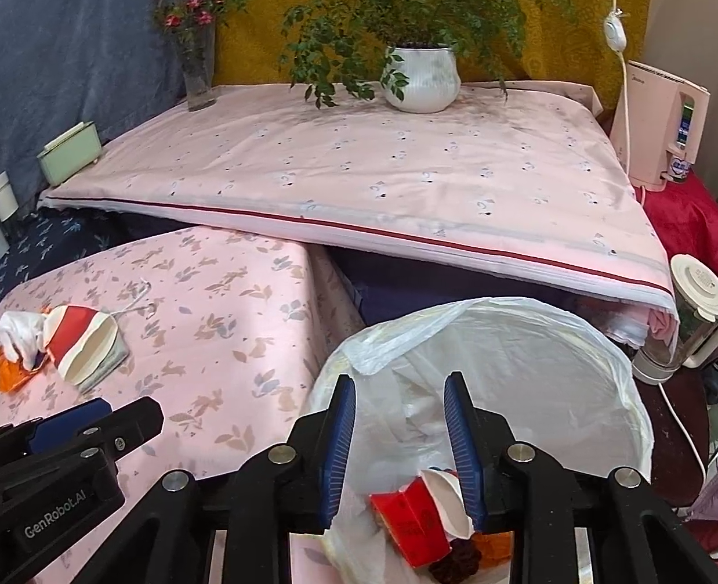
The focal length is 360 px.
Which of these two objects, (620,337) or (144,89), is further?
(144,89)

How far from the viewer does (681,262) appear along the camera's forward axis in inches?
16.20

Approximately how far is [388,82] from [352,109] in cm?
11.2

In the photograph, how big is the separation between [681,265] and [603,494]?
591 millimetres

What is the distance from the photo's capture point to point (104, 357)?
1.008ft

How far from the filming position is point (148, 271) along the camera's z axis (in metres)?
0.41

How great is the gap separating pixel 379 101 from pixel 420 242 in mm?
539

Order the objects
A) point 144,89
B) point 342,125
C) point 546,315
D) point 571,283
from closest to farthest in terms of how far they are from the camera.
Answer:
point 546,315 < point 571,283 < point 342,125 < point 144,89

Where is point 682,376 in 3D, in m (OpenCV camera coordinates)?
(0.619, 0.164, 0.470)

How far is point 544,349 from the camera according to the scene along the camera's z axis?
0.28 m

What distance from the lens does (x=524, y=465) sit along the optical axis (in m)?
0.07

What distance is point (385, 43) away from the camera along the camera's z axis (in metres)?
0.62

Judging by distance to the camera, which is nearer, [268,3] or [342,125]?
[342,125]

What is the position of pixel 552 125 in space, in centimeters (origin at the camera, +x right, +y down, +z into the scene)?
(37.4, -33.4, 58.0)

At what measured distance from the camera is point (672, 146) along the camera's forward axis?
43.1 centimetres

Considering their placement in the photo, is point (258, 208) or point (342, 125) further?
point (342, 125)

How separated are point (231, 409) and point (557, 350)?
10.73 inches

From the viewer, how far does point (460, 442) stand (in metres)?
0.09

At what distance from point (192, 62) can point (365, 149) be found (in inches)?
33.00

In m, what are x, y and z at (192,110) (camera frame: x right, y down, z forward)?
(-0.557, -0.583, 0.974)

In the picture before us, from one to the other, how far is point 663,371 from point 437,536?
0.51 meters

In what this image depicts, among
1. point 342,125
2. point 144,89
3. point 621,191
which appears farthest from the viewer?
point 144,89

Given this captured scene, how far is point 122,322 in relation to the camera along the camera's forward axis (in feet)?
1.14
